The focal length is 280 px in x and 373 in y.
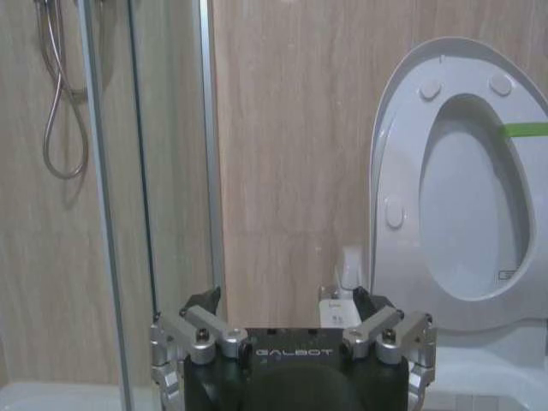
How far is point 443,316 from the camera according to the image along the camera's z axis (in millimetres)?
502

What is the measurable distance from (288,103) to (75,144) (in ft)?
2.340

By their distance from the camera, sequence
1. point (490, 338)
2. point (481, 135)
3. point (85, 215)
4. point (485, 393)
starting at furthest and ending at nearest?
point (85, 215) → point (481, 135) → point (490, 338) → point (485, 393)

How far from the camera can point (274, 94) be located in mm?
860

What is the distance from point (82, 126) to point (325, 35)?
2.657 feet

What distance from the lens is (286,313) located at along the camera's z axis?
897mm

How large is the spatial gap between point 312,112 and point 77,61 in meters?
0.758

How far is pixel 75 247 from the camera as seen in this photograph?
3.179 feet

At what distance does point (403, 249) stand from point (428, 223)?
11.9 cm

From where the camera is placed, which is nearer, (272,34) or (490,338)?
(490,338)

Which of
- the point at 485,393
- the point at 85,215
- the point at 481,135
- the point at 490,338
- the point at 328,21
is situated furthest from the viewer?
the point at 85,215

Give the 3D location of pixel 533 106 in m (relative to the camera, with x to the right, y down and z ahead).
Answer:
(0.497, -0.148, 0.531)

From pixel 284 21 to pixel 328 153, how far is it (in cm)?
32.6

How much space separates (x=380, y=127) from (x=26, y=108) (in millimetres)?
1112

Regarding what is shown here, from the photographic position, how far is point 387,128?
580 millimetres

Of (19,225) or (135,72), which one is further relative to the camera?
(19,225)

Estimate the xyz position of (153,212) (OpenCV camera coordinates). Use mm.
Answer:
(-214, 5, 486)

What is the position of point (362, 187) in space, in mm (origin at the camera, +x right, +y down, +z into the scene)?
(268, -50, 858)

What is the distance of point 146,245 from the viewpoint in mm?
460

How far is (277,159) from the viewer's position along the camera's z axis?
87.3cm

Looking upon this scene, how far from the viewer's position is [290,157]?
0.868 meters

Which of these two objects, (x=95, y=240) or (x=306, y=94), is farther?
(x=95, y=240)

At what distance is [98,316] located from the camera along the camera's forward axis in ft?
3.263
